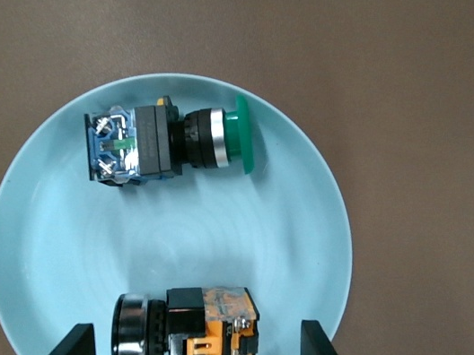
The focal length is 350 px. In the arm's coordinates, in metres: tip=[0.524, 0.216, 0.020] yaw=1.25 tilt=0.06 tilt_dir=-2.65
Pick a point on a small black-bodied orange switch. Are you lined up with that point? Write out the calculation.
Small black-bodied orange switch: at (188, 330)
Where the gripper would land: (200, 328)
Error right in the image ≈ -0.004 m
Error up in the image ≈ 0.003 m
Image right, in the arm's axes = (cos(yaw), sin(yaw)) = (cos(1.25), sin(1.25)) = (0.315, 0.949)
Image up, in the arm's axes = (-sin(yaw), cos(yaw)) = (-0.949, 0.315)
Move = error right × image right + error up × image up = -0.004 × (0.315, 0.949) + 0.003 × (-0.949, 0.315) = (-0.004, -0.003) m
New position = tip + move = (0.524, 0.216) + (-0.004, -0.003) = (0.520, 0.213) m
Length of the move = √((-0.004)² + (-0.003)²) = 0.005 m
Lined up (within 0.02 m)? 0.005 < 0.02, so yes
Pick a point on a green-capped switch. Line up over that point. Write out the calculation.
Green-capped switch: at (168, 141)
Where the gripper would land: (200, 328)
Error right in the image ≈ -0.012 m
Error up in the image ≈ 0.089 m
Image right, in the arm's axes = (cos(yaw), sin(yaw)) = (cos(1.25), sin(1.25)) = (0.315, 0.949)
Image up, in the arm's axes = (-sin(yaw), cos(yaw)) = (-0.949, 0.315)
Move = error right × image right + error up × image up = -0.012 × (0.315, 0.949) + 0.089 × (-0.949, 0.315) = (-0.088, 0.017) m
New position = tip + move = (0.524, 0.216) + (-0.088, 0.017) = (0.436, 0.233) m
Length of the move = √((-0.088)² + 0.017²) = 0.090 m
Lined up before moving (within 0.02 m)? 0.090 ≥ 0.02, so no
